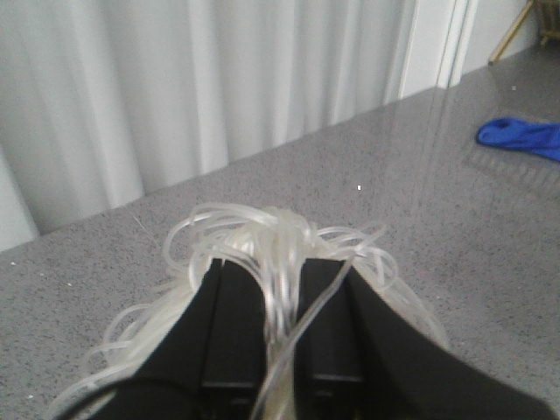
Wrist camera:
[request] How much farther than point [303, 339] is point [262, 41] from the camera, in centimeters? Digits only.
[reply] 51.6
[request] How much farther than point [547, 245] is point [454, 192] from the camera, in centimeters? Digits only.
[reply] 8.9
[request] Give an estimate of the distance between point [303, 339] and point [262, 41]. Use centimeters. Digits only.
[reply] 57.0
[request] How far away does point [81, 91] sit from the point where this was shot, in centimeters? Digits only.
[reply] 47.3
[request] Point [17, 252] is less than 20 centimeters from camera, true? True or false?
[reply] False.
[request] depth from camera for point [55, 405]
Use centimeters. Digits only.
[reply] 33.3
